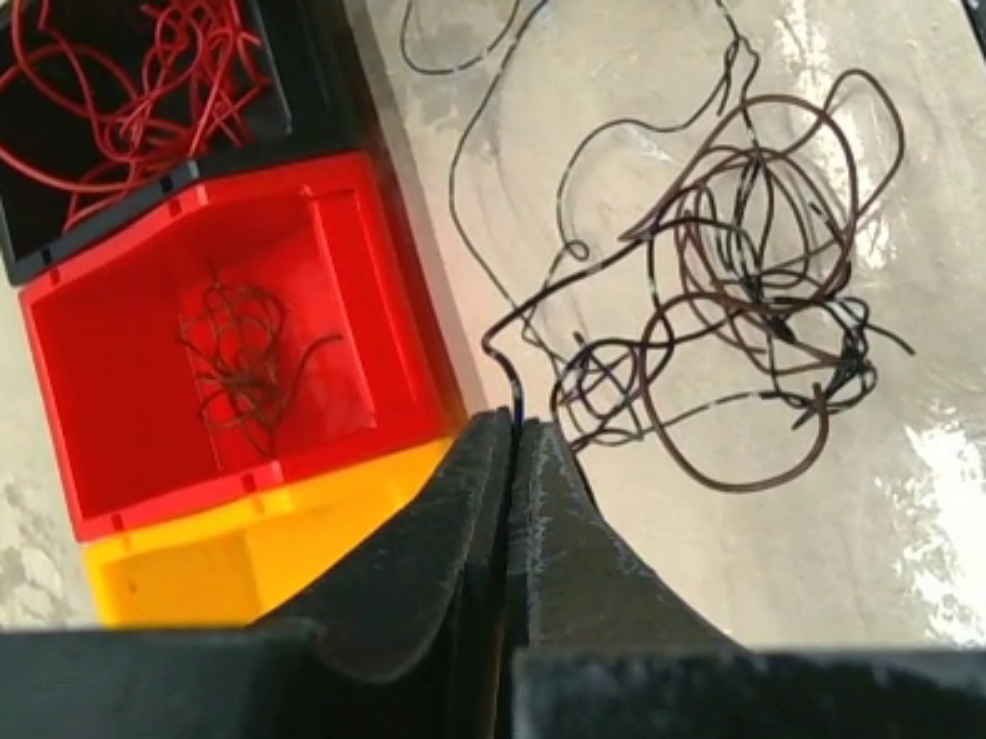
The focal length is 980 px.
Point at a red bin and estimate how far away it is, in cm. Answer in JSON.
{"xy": [146, 325], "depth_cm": 47.8}
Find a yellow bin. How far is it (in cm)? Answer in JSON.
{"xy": [218, 567], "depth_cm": 47.0}
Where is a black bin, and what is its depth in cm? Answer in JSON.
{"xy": [308, 118], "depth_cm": 39.3}
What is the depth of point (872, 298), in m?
0.326
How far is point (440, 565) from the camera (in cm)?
8.8
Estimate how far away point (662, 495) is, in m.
0.370
